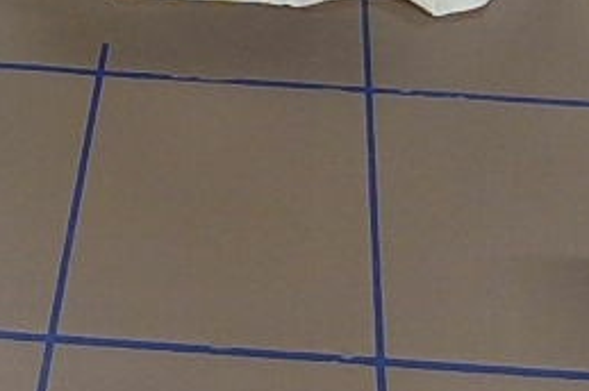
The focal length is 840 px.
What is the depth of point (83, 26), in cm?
130.7
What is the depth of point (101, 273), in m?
1.072
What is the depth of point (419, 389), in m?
0.987
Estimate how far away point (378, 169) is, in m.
1.162
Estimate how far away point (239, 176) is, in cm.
115.4
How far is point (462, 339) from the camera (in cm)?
102.6
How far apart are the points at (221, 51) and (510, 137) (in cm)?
43.8
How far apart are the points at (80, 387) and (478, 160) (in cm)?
61.5
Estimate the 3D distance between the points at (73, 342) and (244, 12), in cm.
57.0
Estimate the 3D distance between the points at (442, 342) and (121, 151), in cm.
49.1
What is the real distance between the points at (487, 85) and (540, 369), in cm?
42.3
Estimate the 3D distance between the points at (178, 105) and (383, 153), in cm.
30.0
